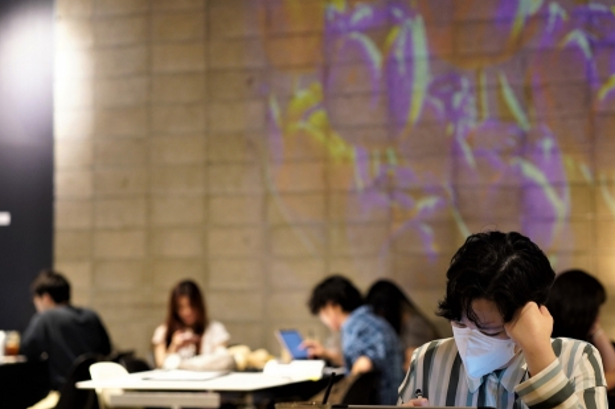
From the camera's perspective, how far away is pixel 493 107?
855 centimetres

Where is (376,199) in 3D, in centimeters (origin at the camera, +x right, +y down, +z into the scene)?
(57, -4, 880)

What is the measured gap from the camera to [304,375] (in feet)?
19.7

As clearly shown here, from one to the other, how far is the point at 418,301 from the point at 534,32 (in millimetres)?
2366

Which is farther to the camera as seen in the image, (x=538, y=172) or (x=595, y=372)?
(x=538, y=172)

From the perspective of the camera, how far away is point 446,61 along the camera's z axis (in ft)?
28.5

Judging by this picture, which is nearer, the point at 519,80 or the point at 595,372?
the point at 595,372

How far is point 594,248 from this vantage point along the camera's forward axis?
829cm

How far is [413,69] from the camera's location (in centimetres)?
877

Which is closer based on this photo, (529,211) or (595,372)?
(595,372)

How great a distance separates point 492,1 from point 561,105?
1.02 meters

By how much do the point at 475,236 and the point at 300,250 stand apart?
21.8 feet

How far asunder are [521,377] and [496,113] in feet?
20.5

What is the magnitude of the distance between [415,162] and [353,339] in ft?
8.49

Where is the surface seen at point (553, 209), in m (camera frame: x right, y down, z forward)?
(1.95, 0.04, 8.37)

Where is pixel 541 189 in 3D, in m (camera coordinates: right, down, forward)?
(1.86, -0.12, 8.40)

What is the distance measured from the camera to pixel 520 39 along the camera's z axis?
8.52m

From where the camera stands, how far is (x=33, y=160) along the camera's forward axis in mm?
9718

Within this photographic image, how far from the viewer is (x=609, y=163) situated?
828 cm

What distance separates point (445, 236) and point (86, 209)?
328 cm

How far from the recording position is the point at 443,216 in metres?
8.63
